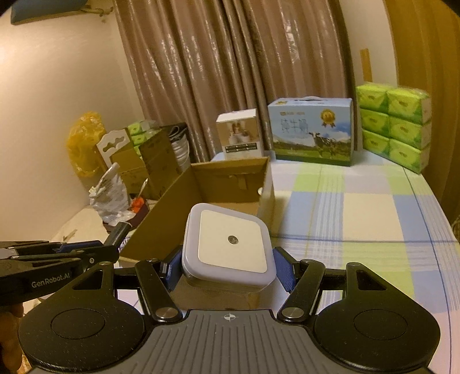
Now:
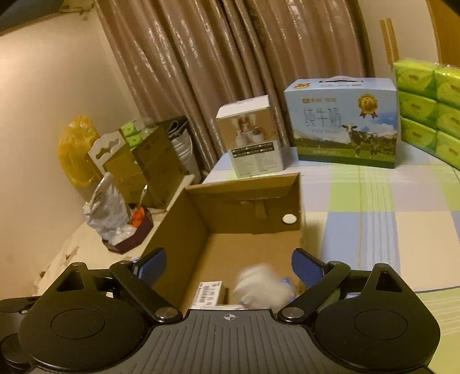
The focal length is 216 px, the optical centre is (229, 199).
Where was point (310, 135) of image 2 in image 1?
[285, 139]
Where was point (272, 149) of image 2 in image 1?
[255, 148]
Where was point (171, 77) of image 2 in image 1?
[177, 86]
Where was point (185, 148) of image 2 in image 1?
[183, 151]
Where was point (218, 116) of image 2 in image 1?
[217, 120]
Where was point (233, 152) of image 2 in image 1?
[226, 149]
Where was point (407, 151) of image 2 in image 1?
[363, 154]
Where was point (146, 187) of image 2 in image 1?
[146, 180]
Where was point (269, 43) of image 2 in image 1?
[266, 64]
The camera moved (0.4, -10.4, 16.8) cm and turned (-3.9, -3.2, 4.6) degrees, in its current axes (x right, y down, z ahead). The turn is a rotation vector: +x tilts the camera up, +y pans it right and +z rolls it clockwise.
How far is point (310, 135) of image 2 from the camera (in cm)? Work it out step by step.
In image 1: (285, 139)
Lens distortion: too large to triangulate
Depth by eye: about 50.7 cm
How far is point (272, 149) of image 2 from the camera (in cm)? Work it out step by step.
In image 1: (255, 148)
Lens distortion: small
Without the rotation = (255, 148) rotated by (3.9, 3.2, -4.6) degrees = (263, 129)
Parallax in y = 129 - 149 = -20 px
Pixels from centre = 129 - 199 = -70 px
Depth = (focal length * move down - pixels from centre * move ahead) / parallax = (216 * (-10.4) - (-70) * 16.8) / (-20) = (-2246.4 - (-1176)) / (-20) = -1070.4 / (-20) = 53.5 cm
